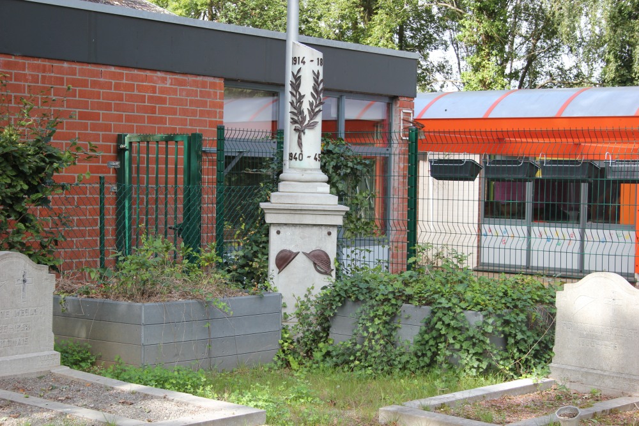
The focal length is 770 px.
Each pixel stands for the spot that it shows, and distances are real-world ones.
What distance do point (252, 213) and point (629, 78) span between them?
1808cm

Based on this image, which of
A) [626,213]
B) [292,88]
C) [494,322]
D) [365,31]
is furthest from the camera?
[365,31]

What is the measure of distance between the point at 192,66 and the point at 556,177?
467cm

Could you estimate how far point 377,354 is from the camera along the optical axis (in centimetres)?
674

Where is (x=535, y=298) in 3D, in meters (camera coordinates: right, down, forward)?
(1.89, 0.75, 6.72)

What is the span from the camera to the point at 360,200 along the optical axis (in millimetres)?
8500

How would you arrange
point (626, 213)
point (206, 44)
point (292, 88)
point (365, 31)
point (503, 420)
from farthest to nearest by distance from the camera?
point (365, 31) → point (626, 213) → point (206, 44) → point (292, 88) → point (503, 420)

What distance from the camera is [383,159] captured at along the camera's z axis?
12047 millimetres

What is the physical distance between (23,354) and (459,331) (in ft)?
11.5

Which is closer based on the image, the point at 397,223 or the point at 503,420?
the point at 503,420

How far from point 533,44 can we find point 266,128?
1974 centimetres

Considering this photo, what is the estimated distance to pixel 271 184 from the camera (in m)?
8.38

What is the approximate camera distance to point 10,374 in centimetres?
580

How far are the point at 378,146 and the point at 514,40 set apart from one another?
719 inches

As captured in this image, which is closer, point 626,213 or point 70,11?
point 70,11

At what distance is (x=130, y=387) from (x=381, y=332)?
7.74 ft

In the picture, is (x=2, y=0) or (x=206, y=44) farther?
(x=206, y=44)

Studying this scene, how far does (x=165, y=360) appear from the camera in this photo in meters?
6.40

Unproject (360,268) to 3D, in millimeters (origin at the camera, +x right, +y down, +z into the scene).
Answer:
(427, 585, 8109)

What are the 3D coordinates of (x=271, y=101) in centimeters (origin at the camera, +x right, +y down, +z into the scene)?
(-67, -158, 1088)

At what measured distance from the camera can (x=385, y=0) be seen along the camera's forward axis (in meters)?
25.9

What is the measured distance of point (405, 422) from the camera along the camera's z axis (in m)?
5.04

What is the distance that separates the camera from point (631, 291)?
5.82 m
